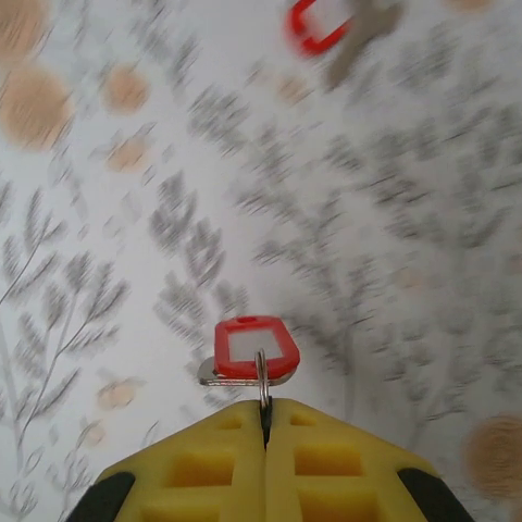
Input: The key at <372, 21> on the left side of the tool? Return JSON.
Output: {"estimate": false}
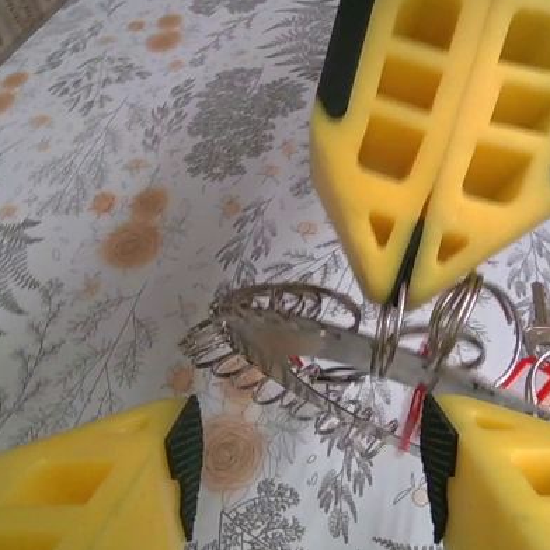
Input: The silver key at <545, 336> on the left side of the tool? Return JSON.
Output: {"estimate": false}
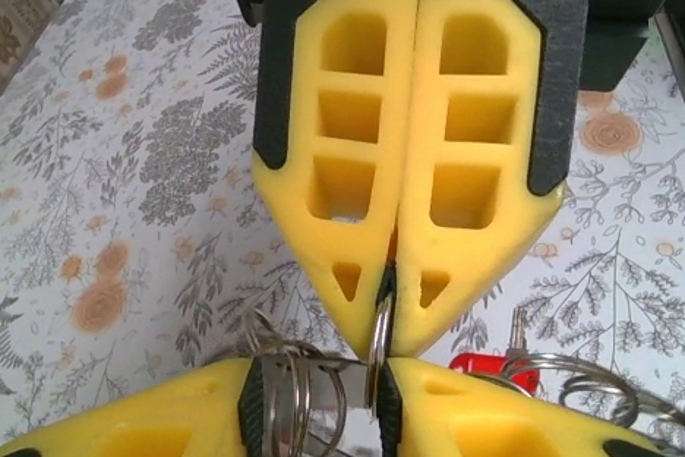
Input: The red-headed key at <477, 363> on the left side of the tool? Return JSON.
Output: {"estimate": false}
